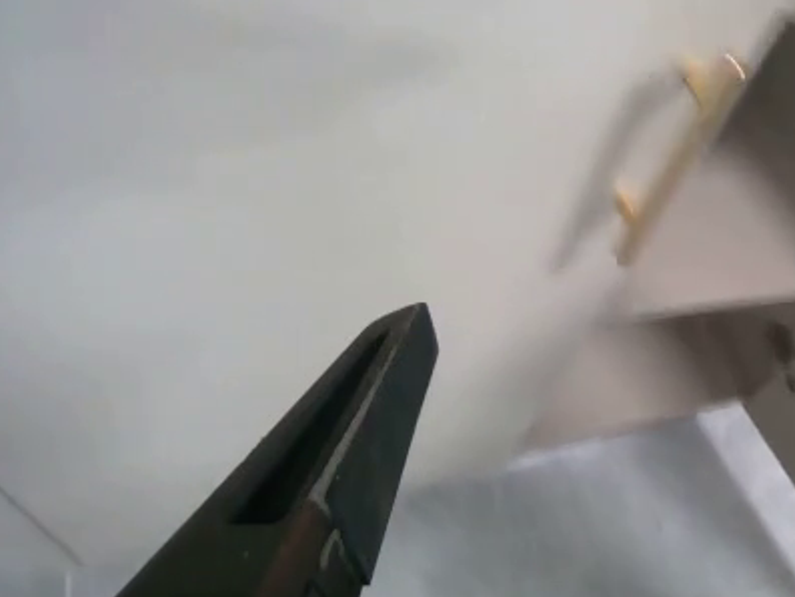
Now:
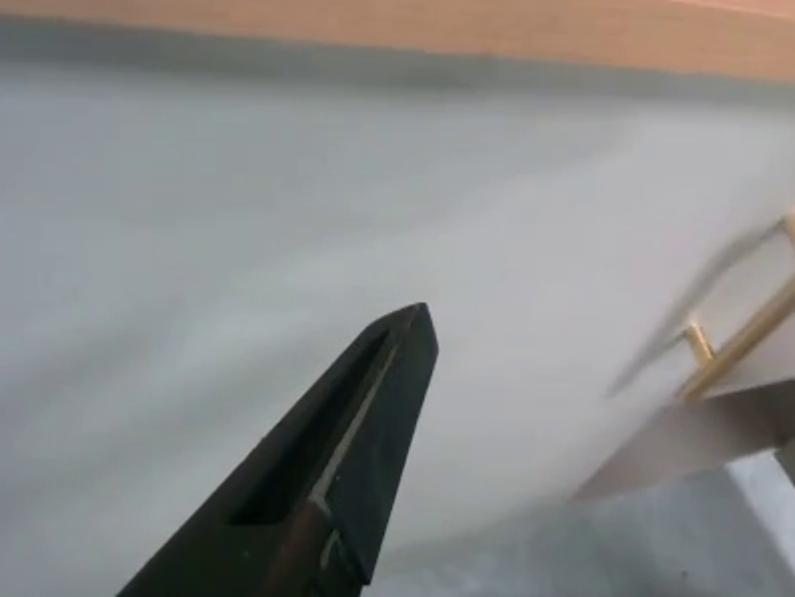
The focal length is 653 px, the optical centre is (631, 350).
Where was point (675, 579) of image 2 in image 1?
[648, 526]
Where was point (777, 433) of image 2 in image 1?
[746, 386]
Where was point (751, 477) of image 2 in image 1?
[722, 430]
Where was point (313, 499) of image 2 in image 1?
on the gripper
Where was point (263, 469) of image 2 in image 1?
on the gripper
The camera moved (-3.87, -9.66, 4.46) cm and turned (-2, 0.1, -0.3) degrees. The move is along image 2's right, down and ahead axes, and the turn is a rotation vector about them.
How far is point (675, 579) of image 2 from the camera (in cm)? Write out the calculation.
Same point in image 1: (648, 526)
Lens distortion: small
With the camera's turn undone = (648, 526) rotated by (2, -0.1, 0.3) degrees = (646, 502)
Shift in y = 502 - 579 = -77 px
Pixels from centre = 502 - 350 = 152 px
Depth = (focal length × move down - pixels from centre × move ahead) / shift = (653 × (-9.66) - 152 × 4.46) / (-77) = (-6307.98 - 677.92) / (-77) = -6985.9 / (-77) = 90.7 cm
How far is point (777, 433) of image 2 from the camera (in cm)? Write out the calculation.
Same point in image 1: (746, 386)
Lens distortion: small
With the camera's turn undone = (746, 386) rotated by (2, -0.1, 0.3) degrees = (745, 364)
Shift in y = 364 - 433 = -69 px
Pixels from centre = 364 - 350 = 14 px
Depth = (focal length × move down - pixels from centre × move ahead) / shift = (653 × (-9.66) - 14 × 4.46) / (-69) = (-6307.98 - 62.44) / (-69) = -6370.42 / (-69) = 92.3 cm
